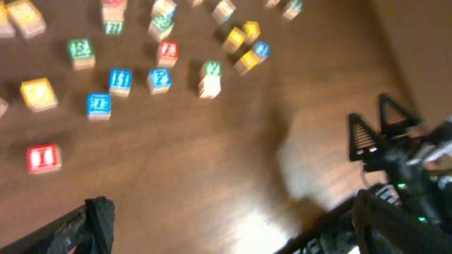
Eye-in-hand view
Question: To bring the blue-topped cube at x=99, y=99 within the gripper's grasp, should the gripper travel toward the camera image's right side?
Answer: no

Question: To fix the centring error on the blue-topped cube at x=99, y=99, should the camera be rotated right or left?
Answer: left

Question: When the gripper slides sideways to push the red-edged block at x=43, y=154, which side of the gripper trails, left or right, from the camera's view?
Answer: right

